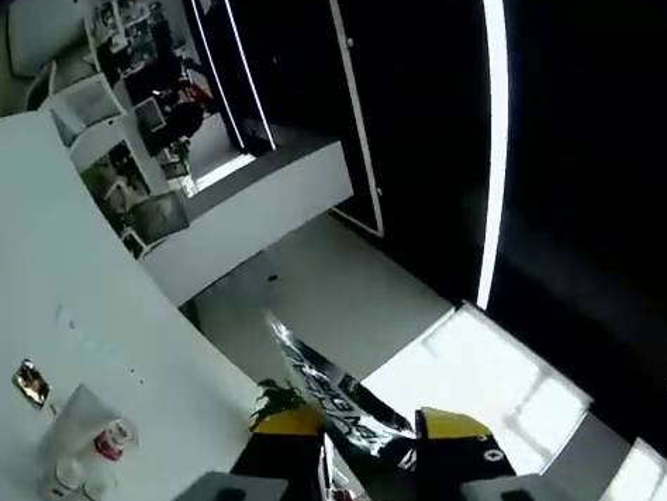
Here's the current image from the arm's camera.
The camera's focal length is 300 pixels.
the camera and the spot at pixel (x=487, y=328) less than 4.3 m apart? Answer yes or no.
Answer:
yes
Please report the distance between the lens and the spot at pixel (x=201, y=51). Give it in metres.
Answer:
The spot at pixel (x=201, y=51) sits 4.36 m from the camera.
I want to know how far the spot at pixel (x=225, y=261) is from the camera. Give it in metres.
Answer:
The spot at pixel (x=225, y=261) sits 3.01 m from the camera.
Next: the spot at pixel (x=331, y=162) or the spot at pixel (x=529, y=228), which is closer to the camera?
Answer:
The spot at pixel (x=331, y=162) and the spot at pixel (x=529, y=228) differ in depth, and the closer of them is the spot at pixel (x=529, y=228).
Does the spot at pixel (x=140, y=324) or the spot at pixel (x=593, y=394) sit farther from the camera?
Answer:
Of the spot at pixel (x=140, y=324) and the spot at pixel (x=593, y=394), the more remote from the camera is the spot at pixel (x=593, y=394).
